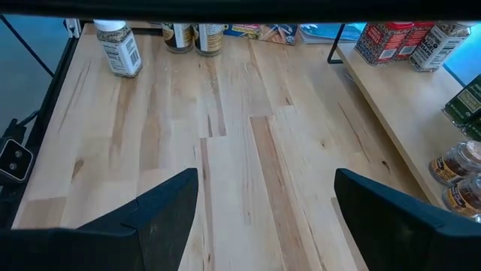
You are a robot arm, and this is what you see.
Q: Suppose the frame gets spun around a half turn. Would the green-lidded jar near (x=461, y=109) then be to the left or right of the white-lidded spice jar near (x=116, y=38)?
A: left
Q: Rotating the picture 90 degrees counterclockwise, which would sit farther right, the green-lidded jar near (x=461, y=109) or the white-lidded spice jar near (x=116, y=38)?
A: the green-lidded jar
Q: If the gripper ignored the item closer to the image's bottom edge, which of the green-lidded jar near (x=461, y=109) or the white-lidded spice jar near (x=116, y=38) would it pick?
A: the white-lidded spice jar
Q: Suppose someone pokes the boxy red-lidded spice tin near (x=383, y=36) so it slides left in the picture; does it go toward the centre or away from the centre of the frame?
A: toward the centre
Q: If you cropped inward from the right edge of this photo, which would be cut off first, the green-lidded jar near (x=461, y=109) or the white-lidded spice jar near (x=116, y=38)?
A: the green-lidded jar
